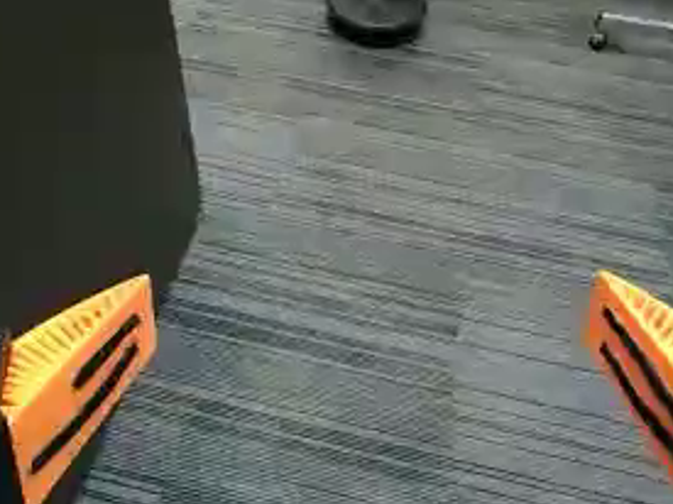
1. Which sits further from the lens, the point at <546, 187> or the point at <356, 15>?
The point at <356, 15>
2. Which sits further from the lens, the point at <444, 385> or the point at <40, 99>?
The point at <444, 385>
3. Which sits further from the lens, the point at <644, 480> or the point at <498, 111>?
The point at <498, 111>
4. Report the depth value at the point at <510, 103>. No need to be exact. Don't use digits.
One hundred fifty-seven centimetres
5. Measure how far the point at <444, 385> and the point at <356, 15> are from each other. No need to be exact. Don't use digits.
One hundred nine centimetres
